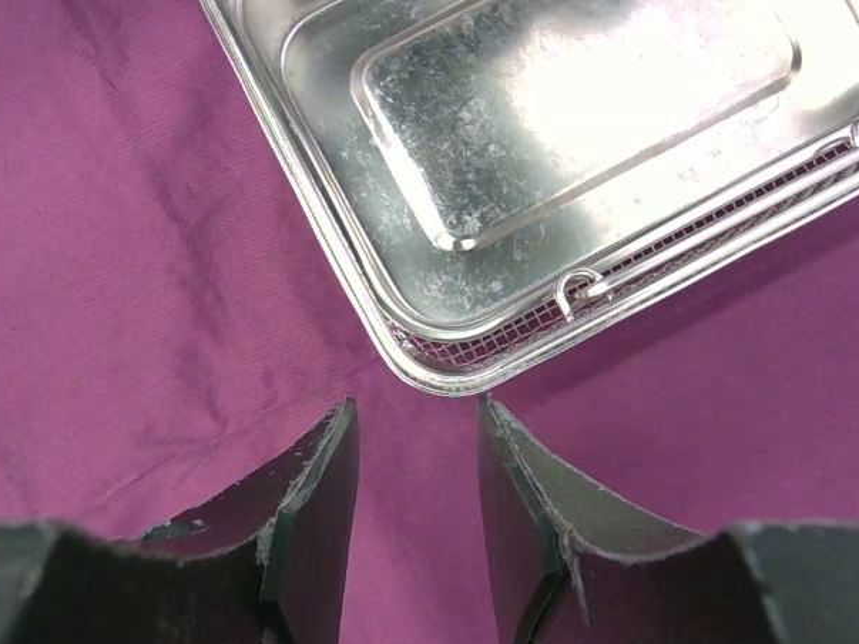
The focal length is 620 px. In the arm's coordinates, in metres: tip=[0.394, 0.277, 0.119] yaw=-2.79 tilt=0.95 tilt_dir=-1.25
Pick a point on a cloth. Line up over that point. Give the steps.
Cloth: pixel (96, 338)
Spot straight below the gripper: (409, 399)
Error right in the picture ≈ -0.131 m
Error up in the picture ≈ 0.026 m
Picture right, in the arm's axes = (cos(yaw), sin(yaw)) = (cos(-2.79), sin(-2.79)) = (-0.939, -0.344)
Picture up, in the arm's axes = (-sin(yaw), cos(yaw)) = (0.344, -0.939)
Move = error right × picture right + error up × picture up = -0.131 × (-0.939, -0.344) + 0.026 × (0.344, -0.939) = (0.132, 0.021) m
Target = tip + move = (0.394, 0.277) + (0.132, 0.021) = (0.526, 0.298) m
Length of the move = √(0.132² + 0.021²) = 0.134 m
Lined up before moving (within 0.02 m)? 0.134 ≥ 0.02, so no
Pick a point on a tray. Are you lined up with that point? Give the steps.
Tray: pixel (788, 99)
Spot straight below the gripper: (409, 399)
Error right in the picture ≈ 0.160 m
Error up in the picture ≈ 0.127 m
Picture right, in the arm's axes = (cos(yaw), sin(yaw)) = (cos(-2.79), sin(-2.79)) = (-0.939, -0.344)
Picture up, in the arm's axes = (-sin(yaw), cos(yaw)) = (0.344, -0.939)
Move = error right × picture right + error up × picture up = 0.160 × (-0.939, -0.344) + 0.127 × (0.344, -0.939) = (-0.107, -0.174) m
Target = tip + move = (0.394, 0.277) + (-0.107, -0.174) = (0.287, 0.103) m
Length of the move = √((-0.107)² + (-0.174)²) = 0.204 m
Lined up (within 0.02 m)? 0.204 ≥ 0.02, so no
